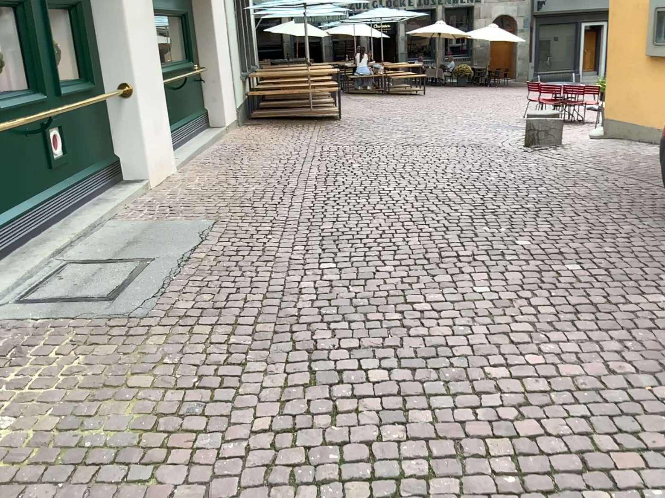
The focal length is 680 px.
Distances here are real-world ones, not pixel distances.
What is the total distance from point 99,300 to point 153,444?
62.5 inches

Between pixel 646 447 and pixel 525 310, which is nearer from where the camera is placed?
pixel 646 447

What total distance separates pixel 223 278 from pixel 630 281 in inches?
96.2

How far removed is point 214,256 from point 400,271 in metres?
1.31

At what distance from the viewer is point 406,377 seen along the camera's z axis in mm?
2987

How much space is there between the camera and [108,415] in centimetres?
279

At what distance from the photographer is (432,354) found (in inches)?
125

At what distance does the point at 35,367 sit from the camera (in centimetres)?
318

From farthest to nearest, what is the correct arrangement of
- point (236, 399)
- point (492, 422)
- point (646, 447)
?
1. point (236, 399)
2. point (492, 422)
3. point (646, 447)

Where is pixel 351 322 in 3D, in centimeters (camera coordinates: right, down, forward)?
(10, 39, 357)

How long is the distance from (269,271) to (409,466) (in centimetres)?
218

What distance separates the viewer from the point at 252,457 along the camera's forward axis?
2502mm

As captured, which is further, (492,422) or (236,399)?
(236,399)

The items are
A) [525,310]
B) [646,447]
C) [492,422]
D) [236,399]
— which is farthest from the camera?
[525,310]

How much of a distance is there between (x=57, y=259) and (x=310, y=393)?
8.50 ft

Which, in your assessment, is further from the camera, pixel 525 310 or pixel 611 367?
pixel 525 310

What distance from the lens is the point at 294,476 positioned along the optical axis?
2377 millimetres

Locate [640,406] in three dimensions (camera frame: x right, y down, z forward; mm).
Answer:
(1210, 618, 2659)

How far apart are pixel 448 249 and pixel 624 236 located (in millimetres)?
1272

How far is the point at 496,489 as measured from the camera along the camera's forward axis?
2241 mm

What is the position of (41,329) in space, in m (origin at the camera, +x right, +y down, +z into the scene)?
(-1.52, 0.42, 3.59)

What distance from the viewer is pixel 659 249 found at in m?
4.47

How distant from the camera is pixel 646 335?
128 inches
